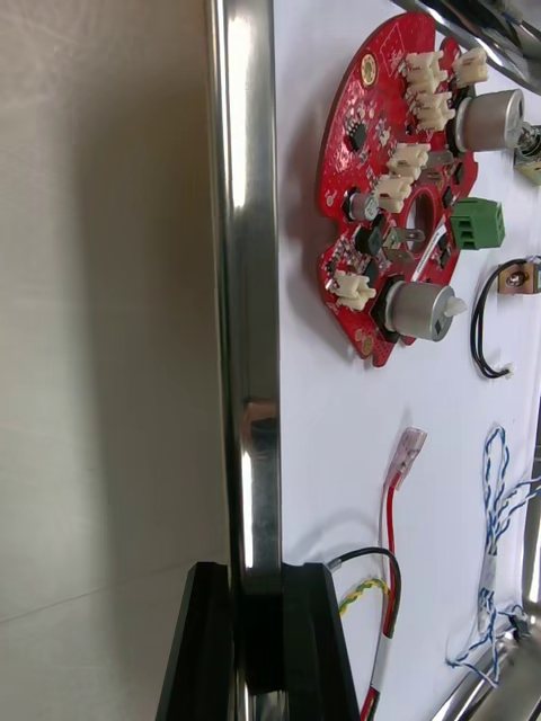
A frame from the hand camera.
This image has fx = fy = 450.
Query: closer one? the worktop located at (327, 434) / the point at (72, 564)
Result: point at (72, 564)
Query: i need the depth for the point at (29, 293)
I need it in m. Number only.
Result: 0.125
Query: Say the depth of the point at (81, 43). I need it in m. Number only.
Result: 0.121
Query: Given the point at (318, 534) and the point at (65, 592), return the one farther from the camera.
Result: point at (318, 534)
